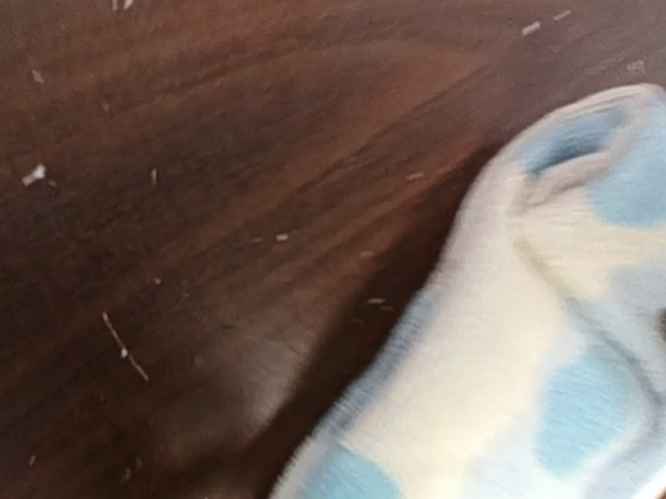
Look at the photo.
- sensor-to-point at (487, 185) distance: 13.8 cm
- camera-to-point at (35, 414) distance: 9.9 cm
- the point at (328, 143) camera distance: 13.0 cm
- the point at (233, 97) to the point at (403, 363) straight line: 7.7 cm
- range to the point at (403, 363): 12.3 cm
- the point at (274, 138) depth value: 12.4 cm
